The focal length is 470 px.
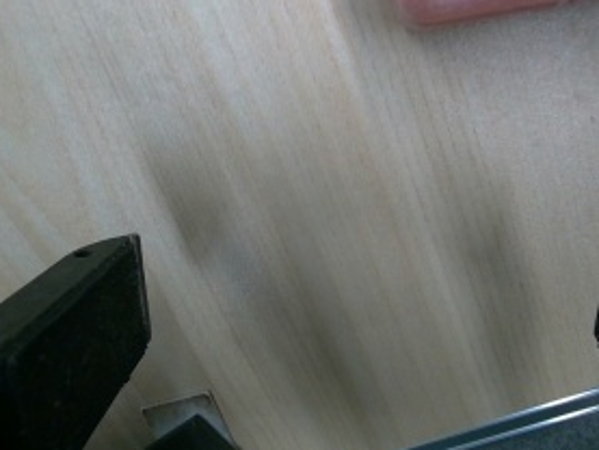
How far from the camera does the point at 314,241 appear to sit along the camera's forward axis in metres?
0.117

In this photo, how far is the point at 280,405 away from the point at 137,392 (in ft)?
0.133

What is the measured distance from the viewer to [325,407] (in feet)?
0.441

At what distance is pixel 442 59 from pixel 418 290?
0.057 meters

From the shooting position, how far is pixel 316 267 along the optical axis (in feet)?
0.393

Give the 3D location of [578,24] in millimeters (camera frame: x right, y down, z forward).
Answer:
(60, -43, 97)

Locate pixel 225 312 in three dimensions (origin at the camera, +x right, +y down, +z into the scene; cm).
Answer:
(-1.9, 2.3, 12.6)

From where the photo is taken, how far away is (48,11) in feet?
0.339

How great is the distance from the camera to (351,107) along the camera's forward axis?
10.6 cm

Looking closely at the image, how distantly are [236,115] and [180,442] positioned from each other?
3.81 inches

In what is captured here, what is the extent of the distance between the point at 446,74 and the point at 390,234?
0.040 meters

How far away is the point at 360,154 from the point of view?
11.0 centimetres

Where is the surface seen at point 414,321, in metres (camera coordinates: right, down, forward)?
(0.031, 0.026, 0.124)

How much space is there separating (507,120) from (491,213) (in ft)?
0.074

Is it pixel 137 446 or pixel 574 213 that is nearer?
pixel 574 213

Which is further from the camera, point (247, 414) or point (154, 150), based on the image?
point (247, 414)

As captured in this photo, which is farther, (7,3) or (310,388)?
(310,388)

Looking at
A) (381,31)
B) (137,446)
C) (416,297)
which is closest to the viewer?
(381,31)

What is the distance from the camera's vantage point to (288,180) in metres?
0.113

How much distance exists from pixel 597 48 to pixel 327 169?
0.066 meters

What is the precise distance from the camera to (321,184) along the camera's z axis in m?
0.113

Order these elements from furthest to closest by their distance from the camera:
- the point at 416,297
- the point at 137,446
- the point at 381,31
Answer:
the point at 137,446, the point at 416,297, the point at 381,31

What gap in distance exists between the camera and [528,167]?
10.8 centimetres
